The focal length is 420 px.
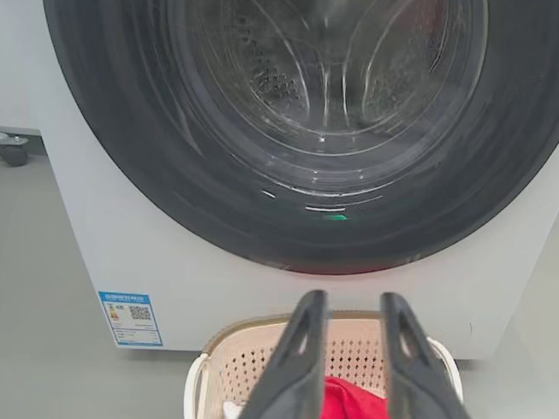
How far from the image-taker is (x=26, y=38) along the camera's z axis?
0.436 m

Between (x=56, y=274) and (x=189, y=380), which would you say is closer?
(x=189, y=380)

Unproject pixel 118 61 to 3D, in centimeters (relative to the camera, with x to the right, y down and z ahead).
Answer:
(-13.8, -12.9, 41.8)

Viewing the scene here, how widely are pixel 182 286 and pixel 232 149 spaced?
197mm

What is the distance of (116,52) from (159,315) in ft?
1.099

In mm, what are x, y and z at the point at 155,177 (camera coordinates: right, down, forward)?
(-121, -30, 458)

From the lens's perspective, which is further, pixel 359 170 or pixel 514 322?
pixel 514 322

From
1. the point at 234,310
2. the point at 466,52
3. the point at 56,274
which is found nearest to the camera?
the point at 466,52

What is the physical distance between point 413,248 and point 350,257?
0.239 ft

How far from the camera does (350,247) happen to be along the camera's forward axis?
46.6 centimetres

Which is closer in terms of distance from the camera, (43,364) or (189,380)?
(189,380)

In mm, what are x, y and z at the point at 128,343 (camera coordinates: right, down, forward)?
(-214, 195, 630)

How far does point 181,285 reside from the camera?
1.848 ft

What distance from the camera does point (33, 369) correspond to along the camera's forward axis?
0.631 meters

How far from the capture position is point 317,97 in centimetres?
46.6

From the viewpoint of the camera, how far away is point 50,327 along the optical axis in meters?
0.704

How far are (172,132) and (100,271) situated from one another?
0.228m

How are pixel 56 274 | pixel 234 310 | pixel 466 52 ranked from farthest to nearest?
pixel 56 274 → pixel 234 310 → pixel 466 52

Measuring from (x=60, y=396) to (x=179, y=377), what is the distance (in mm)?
151

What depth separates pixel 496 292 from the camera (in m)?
0.523

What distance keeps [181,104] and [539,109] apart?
34.5 centimetres

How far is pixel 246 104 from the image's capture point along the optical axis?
477mm

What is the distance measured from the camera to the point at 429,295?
1.752ft
